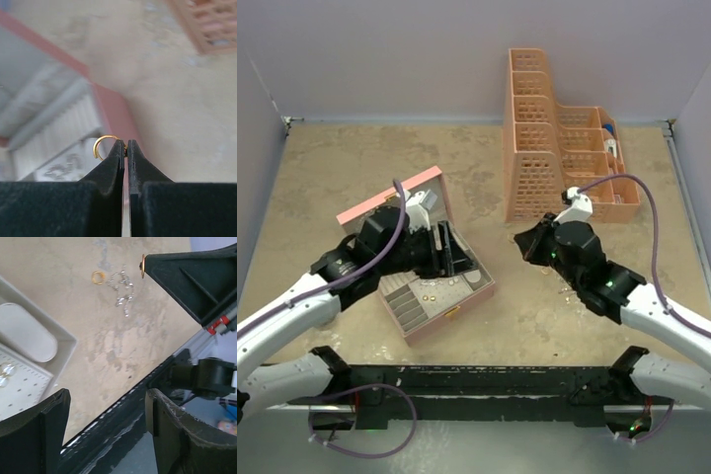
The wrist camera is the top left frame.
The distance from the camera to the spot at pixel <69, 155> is 316 millimeters.
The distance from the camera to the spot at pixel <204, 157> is 275 millimeters.
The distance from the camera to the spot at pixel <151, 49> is 352 millimeters.
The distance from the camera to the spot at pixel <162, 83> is 330 millimeters.
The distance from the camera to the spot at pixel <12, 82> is 309 millimeters.
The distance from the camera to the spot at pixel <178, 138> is 301 millimeters.
